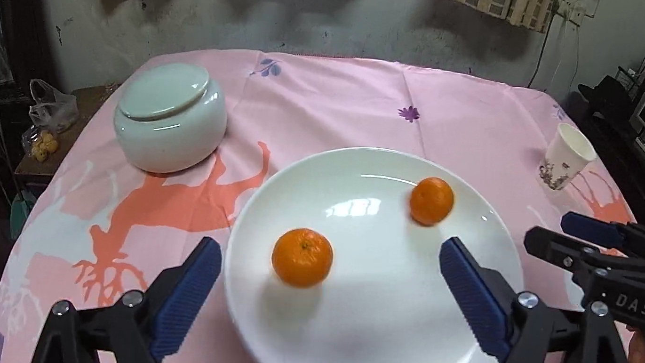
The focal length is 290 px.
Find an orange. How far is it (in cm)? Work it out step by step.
Pixel: (301, 254)
Edge pixels: (273, 248), (330, 267)
Size in the image = √((330 − 273)² + (267 − 248)²) = 60 px
Real size ≈ 4.4 cm
Distance from the camera = focal length × real size ÷ size in the image = 290 × 4.4 ÷ 60 = 21.3 cm
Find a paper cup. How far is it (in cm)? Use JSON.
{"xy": [570, 151], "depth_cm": 27.1}
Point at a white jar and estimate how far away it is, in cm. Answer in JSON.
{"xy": [171, 117], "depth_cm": 25.1}
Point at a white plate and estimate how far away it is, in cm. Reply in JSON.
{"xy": [377, 345], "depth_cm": 18.6}
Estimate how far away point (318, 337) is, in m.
0.187
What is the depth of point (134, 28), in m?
0.780
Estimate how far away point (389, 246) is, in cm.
25.2
